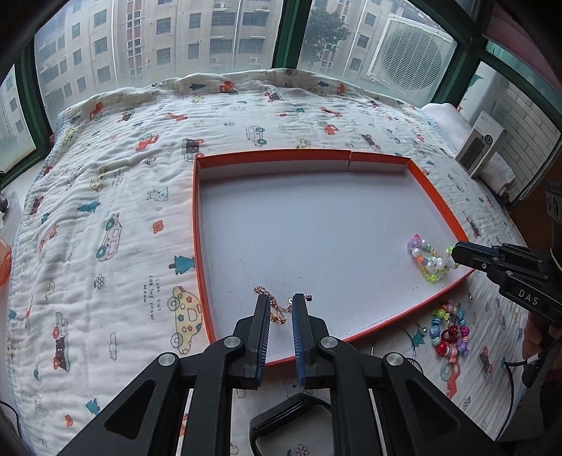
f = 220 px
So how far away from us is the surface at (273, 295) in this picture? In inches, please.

6.5 inches

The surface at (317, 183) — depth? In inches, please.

9.5 inches

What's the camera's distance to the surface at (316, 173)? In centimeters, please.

25.1 centimeters

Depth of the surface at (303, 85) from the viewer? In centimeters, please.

38.5 centimeters

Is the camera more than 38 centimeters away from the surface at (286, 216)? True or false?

False

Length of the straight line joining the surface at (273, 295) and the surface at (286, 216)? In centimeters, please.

8.1 centimeters

